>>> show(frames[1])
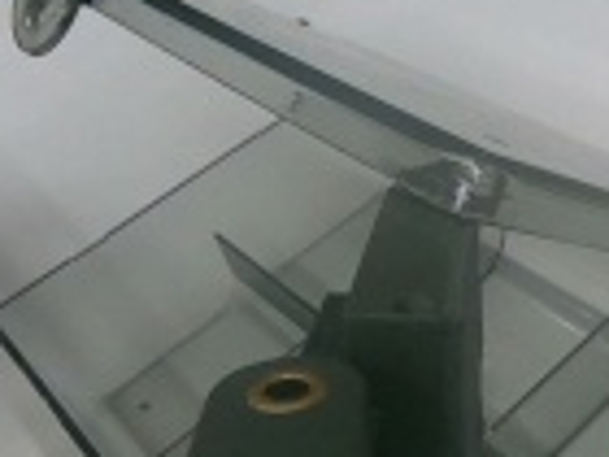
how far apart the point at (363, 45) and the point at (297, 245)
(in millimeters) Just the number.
121
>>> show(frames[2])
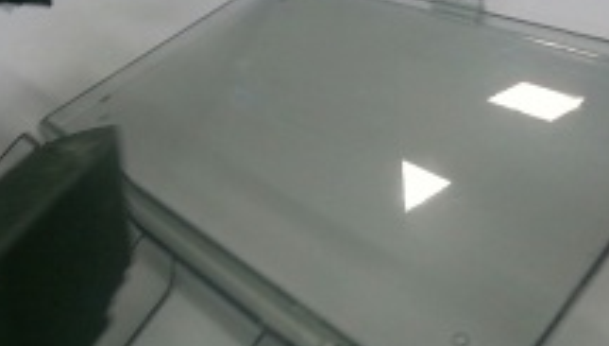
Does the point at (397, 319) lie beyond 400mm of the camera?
No.
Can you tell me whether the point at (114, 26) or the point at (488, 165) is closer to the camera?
point at (488, 165)
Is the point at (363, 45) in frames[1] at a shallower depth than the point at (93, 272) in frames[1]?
No.
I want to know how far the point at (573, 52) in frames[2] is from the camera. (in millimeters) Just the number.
190
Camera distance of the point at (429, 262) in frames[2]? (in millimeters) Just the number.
176
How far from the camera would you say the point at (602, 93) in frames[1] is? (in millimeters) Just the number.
316
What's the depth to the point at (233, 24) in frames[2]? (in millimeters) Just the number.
277
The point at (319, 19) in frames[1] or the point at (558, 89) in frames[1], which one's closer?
point at (558, 89) in frames[1]
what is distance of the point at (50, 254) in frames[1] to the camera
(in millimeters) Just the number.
360
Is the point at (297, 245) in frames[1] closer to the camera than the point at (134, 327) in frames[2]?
No.
